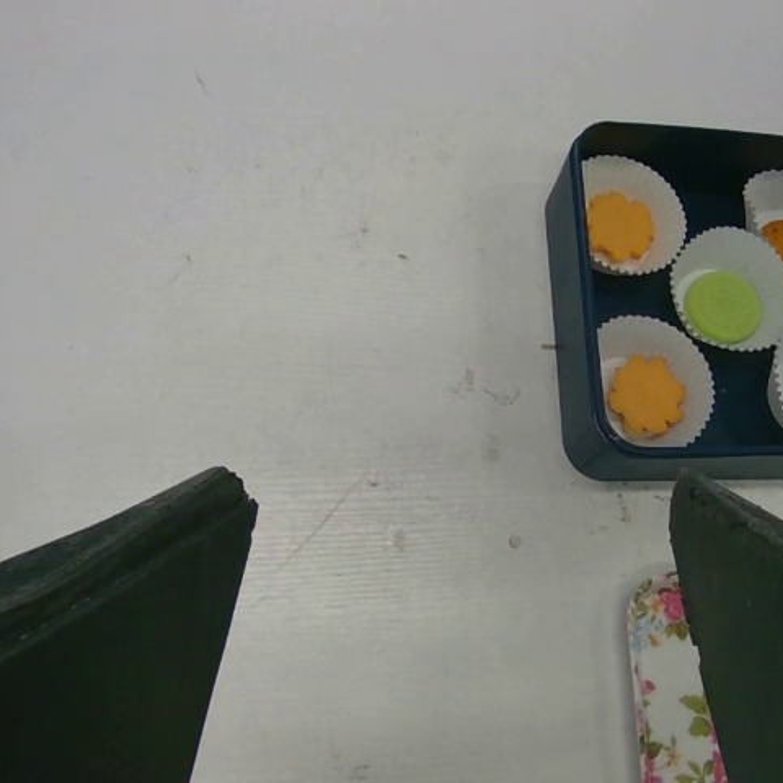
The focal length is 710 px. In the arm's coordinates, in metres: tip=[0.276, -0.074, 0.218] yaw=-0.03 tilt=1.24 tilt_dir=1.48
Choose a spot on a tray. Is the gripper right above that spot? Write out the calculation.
Tray: at (676, 734)
Where the gripper would land: (394, 581)
Offset right in the image ≈ 0.139 m
Offset up in the image ≈ -0.069 m
Image right, in the arm's axes = (cos(yaw), sin(yaw)) = (cos(-0.03), sin(-0.03)) = (1.000, -0.030)
Image up, in the arm's axes = (-sin(yaw), cos(yaw)) = (0.030, 1.000)
Move = offset right · image right + offset up · image up = 0.139 · (1.000, -0.030) + (-0.069) · (0.030, 1.000) = (0.137, -0.073) m
Target = tip + move = (0.276, -0.074) + (0.137, -0.073) = (0.413, -0.147) m
Length of the move = √(0.137² + (-0.073)²) = 0.155 m
Lined up (within 0.02 m)? 0.155 ≥ 0.02, so no
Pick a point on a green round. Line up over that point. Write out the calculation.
Green round: at (718, 300)
Where the gripper would land: (394, 581)
Offset right in the image ≈ 0.178 m
Offset up in the image ≈ 0.162 m
Image right, in the arm's axes = (cos(yaw), sin(yaw)) = (cos(-0.03), sin(-0.03)) = (1.000, -0.030)
Image up, in the arm's axes = (-sin(yaw), cos(yaw)) = (0.030, 1.000)
Move = offset right · image right + offset up · image up = 0.178 · (1.000, -0.030) + 0.162 · (0.030, 1.000) = (0.183, 0.157) m
Target = tip + move = (0.276, -0.074) + (0.183, 0.157) = (0.459, 0.083) m
Length of the move = √(0.183² + 0.157²) = 0.241 m
Lined up already (within 0.02 m)? 0.241 ≥ 0.02, so no
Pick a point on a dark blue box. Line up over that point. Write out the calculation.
Dark blue box: at (703, 159)
Where the gripper would land: (394, 581)
Offset right in the image ≈ 0.165 m
Offset up in the image ≈ 0.240 m
Image right, in the arm's axes = (cos(yaw), sin(yaw)) = (cos(-0.03), sin(-0.03)) = (1.000, -0.030)
Image up, in the arm's axes = (-sin(yaw), cos(yaw)) = (0.030, 1.000)
Move = offset right · image right + offset up · image up = 0.165 · (1.000, -0.030) + 0.240 · (0.030, 1.000) = (0.172, 0.235) m
Target = tip + move = (0.276, -0.074) + (0.172, 0.235) = (0.448, 0.161) m
Length of the move = √(0.172² + 0.235²) = 0.291 m
Lined up already (within 0.02 m)? 0.291 ≥ 0.02, so no
